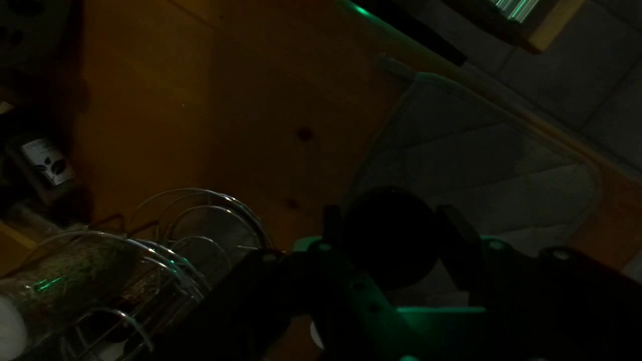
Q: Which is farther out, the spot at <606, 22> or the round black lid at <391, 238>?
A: The spot at <606, 22> is further away.
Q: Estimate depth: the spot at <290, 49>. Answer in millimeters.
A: 359 mm or so.
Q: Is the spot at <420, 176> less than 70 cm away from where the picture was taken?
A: yes
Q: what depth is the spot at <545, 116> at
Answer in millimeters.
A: 1140 mm or so.
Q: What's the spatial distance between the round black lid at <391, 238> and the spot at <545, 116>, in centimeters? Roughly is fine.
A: Roughly 120 cm.
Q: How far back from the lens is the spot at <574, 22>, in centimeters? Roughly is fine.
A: Depth: 106 cm.
